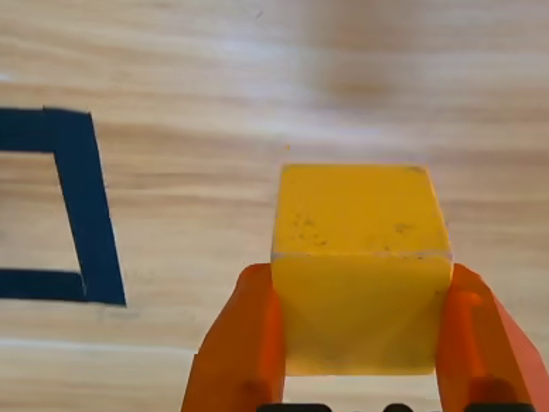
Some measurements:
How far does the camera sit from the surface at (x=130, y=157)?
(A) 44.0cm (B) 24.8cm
B
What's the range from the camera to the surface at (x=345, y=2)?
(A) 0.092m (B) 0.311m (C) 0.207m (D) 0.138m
C
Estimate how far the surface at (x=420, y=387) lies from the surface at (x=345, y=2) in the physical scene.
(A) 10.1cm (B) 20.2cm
B
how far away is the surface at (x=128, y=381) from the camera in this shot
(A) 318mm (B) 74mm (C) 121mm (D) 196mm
A
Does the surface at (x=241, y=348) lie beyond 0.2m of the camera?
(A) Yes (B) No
B
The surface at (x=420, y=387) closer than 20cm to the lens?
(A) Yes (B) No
B
